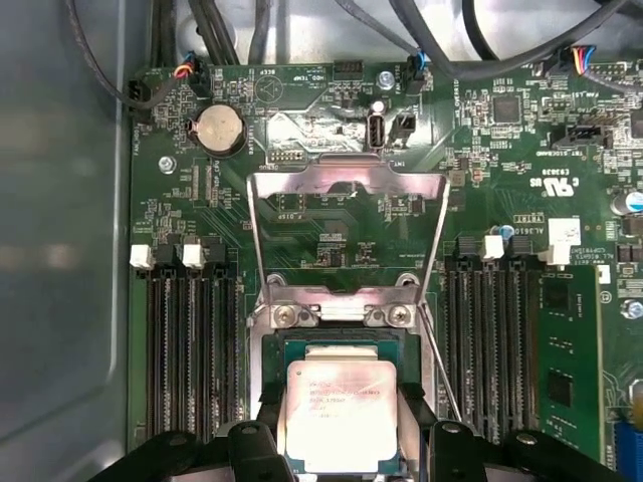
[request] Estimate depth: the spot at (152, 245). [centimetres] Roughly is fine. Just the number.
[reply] 17
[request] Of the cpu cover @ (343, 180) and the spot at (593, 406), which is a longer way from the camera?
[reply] cpu cover @ (343, 180)
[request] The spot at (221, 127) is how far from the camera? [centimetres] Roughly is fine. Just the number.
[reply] 17
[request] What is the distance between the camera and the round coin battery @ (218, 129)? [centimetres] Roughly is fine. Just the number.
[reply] 17
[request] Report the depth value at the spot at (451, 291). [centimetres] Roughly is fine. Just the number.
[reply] 16
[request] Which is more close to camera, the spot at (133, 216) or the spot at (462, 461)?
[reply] spot at (462, 461)
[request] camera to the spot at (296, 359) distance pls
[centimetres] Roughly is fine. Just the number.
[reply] 16
